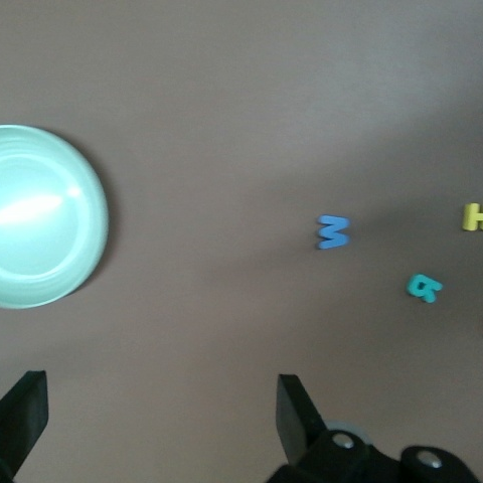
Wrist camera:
**From the camera's view, does the blue zigzag letter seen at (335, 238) add to the count of things on the gripper's left side?**
no

**If you had to point to where the pale mint-green round plate seen at (13, 213) isn't, would you point left or right of centre?**
right

**Turned upside down, would this picture show the blue zigzag letter on the gripper's right?**
no

